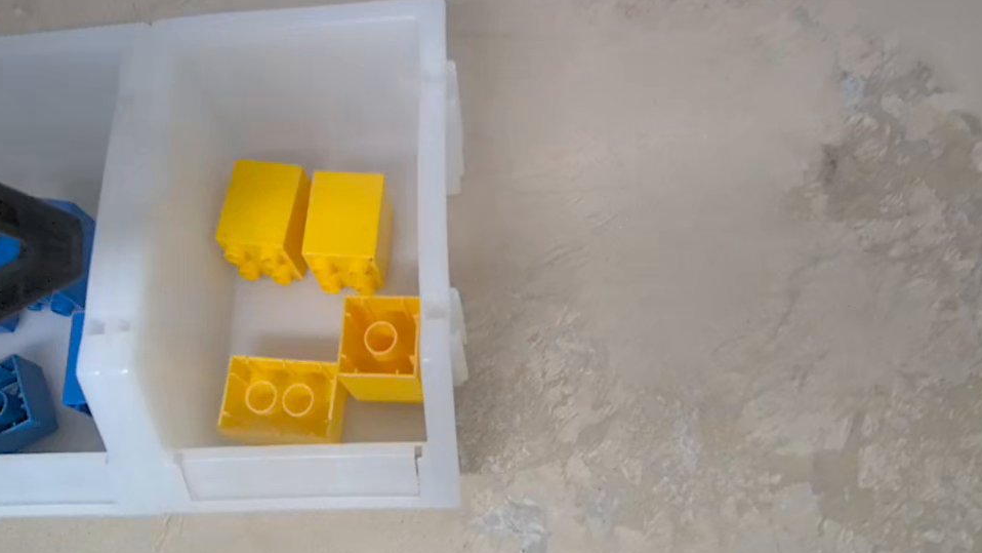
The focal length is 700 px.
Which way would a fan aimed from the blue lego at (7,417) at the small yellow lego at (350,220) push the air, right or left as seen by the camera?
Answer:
right
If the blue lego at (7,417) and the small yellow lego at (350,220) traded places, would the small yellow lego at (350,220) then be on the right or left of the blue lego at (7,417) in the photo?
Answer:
left
